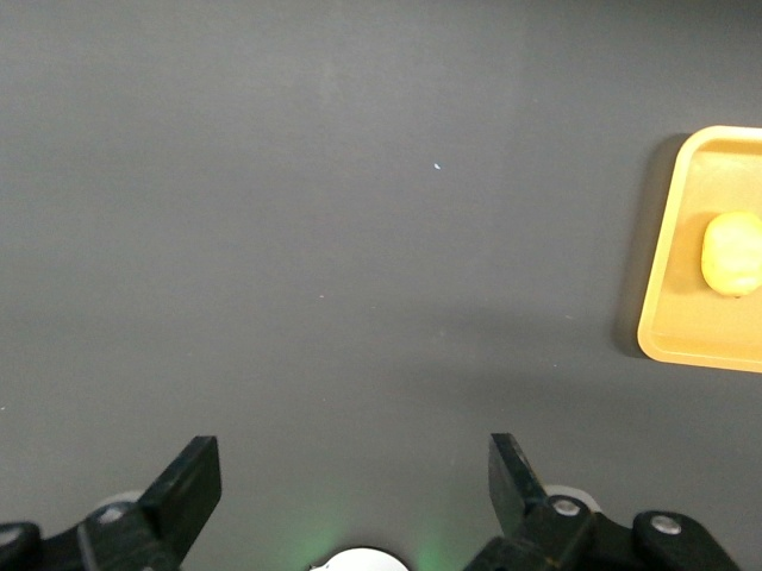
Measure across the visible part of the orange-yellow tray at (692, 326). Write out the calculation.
Physical size ≈ 26.3 cm
Opposite edges: (700, 131), (700, 364)
Apparent size = 364 - 131 = 233 px
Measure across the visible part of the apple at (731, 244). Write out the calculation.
Physical size ≈ 8.8 cm
Opposite edges: (731, 212), (731, 295)
Apparent size = 295 - 212 = 83 px
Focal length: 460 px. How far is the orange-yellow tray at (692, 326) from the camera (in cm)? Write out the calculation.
Depth = focal length * physical size / apparent size = 460 * 26.3 / 233 = 51.9 cm
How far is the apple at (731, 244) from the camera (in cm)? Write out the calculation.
Depth = focal length * physical size / apparent size = 460 * 8.8 / 83 = 48.8 cm
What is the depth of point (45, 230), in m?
0.614
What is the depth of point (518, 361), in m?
0.588
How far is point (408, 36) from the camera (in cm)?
51.1
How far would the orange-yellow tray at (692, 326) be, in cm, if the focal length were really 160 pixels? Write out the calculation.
Depth = focal length * physical size / apparent size = 160 * 26.3 / 233 = 18.1 cm
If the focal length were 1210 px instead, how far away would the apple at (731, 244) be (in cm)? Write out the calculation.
Depth = focal length * physical size / apparent size = 1210 * 8.8 / 83 = 128.3 cm
